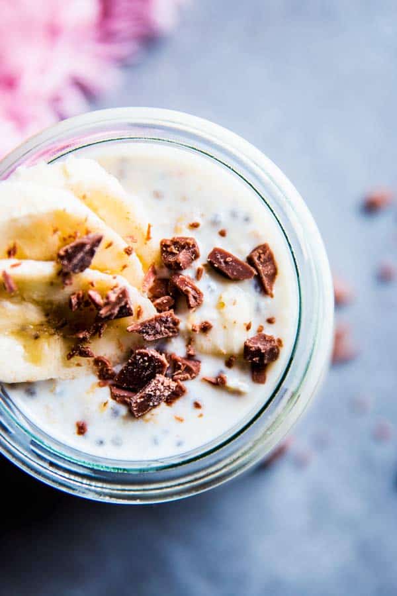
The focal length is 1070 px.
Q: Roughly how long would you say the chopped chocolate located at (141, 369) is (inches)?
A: 0.5
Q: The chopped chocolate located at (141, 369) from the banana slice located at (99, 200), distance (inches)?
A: 1.5
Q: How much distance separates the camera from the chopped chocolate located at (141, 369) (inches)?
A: 9.0
